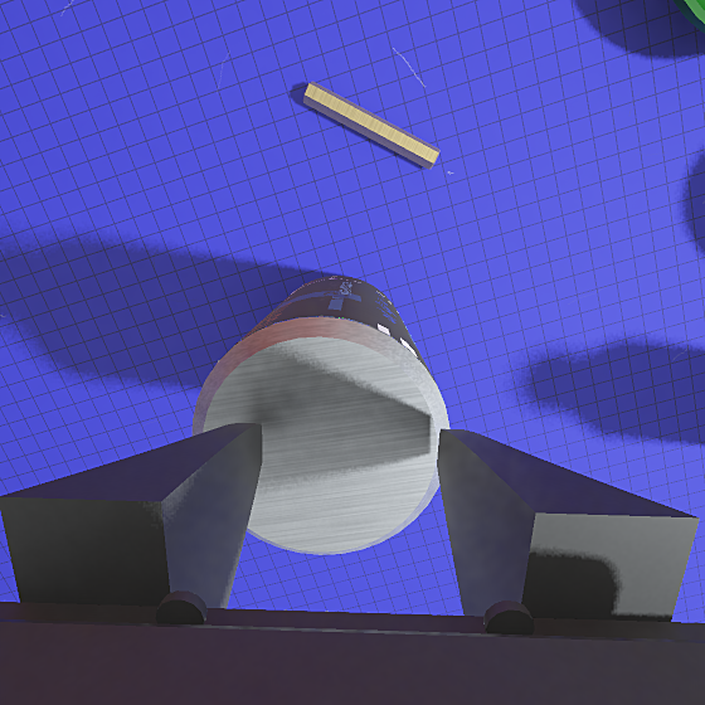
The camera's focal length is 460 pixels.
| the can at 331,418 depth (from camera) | 11.1 cm. |
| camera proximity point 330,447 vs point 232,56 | Point 330,447. |
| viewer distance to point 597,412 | 24.0 cm. |
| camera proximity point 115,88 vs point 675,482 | Point 115,88. |
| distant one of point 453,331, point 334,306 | Point 453,331. |
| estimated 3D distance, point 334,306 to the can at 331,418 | 3.2 cm. |
